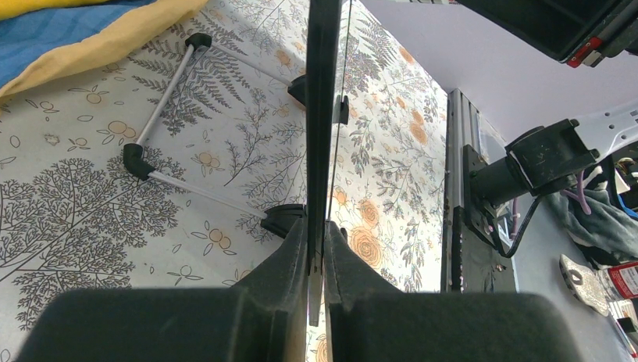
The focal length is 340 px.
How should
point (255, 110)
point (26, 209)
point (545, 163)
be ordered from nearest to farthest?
point (26, 209), point (255, 110), point (545, 163)

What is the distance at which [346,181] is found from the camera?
0.34 m

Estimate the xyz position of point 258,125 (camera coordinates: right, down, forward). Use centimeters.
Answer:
(-5.5, -5.0, 30.4)

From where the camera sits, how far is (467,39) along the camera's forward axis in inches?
26.62

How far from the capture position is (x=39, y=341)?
3.1 centimetres

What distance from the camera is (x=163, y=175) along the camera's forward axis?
223mm

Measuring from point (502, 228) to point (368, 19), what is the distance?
0.43 m

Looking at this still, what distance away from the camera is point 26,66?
174 millimetres

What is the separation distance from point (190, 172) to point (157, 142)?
3.0 centimetres

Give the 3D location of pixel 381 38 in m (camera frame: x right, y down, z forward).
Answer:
(0.113, -0.256, 0.605)

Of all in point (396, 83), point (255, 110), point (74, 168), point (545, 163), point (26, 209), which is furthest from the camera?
point (396, 83)

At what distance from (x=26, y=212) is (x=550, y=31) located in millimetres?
320

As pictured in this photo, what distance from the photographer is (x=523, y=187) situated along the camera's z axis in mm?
471

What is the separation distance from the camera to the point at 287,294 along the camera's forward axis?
7.1 cm

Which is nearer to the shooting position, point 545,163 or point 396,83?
point 545,163

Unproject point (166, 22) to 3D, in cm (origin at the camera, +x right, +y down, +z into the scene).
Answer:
(-12.1, -12.6, 26.7)

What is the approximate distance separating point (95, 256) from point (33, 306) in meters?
0.03

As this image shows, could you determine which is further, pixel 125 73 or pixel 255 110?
pixel 255 110

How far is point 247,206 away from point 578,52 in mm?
246

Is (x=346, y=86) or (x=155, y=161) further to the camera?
(x=346, y=86)

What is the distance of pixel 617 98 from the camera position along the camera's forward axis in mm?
677

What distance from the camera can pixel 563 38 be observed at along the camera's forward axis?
21.1 centimetres

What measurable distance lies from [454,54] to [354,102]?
0.40m
